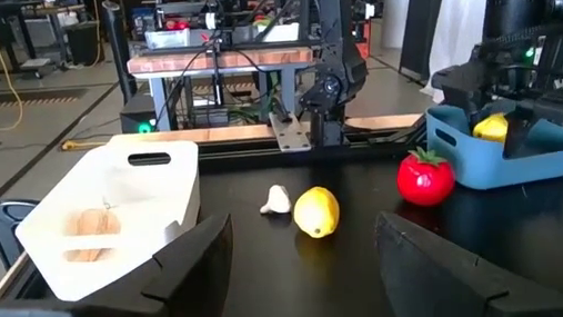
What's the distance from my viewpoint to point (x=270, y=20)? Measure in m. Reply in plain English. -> The range from the camera to point (x=270, y=20) is 1.885 metres.
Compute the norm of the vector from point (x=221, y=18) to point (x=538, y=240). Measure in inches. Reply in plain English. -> A string stretched from point (x=221, y=18) to point (x=538, y=240) would measure 50.3 inches.
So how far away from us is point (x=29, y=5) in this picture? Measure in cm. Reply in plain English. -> Point (x=29, y=5) has a depth from the camera of 446.9 centimetres.
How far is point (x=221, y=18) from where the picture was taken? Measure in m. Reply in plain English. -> Measured from the camera, point (x=221, y=18) is 1.383 metres away.
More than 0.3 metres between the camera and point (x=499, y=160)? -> Yes.
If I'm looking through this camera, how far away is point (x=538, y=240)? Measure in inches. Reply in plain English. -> Point (x=538, y=240) lies at roughly 15.6 inches from the camera.
